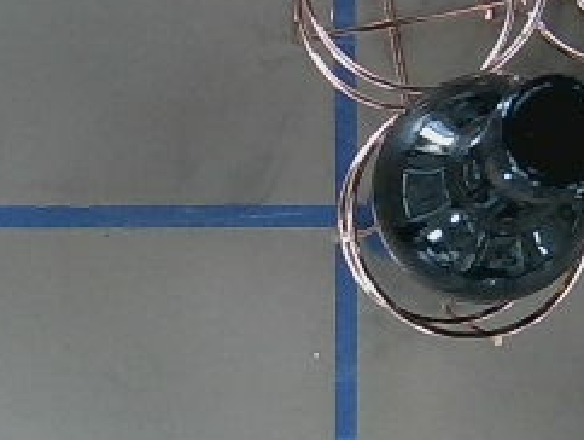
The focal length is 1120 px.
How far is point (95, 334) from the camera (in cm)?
50.5
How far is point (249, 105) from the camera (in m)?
0.50
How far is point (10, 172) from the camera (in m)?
0.50
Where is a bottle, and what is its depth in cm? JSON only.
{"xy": [466, 228], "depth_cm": 32.1}
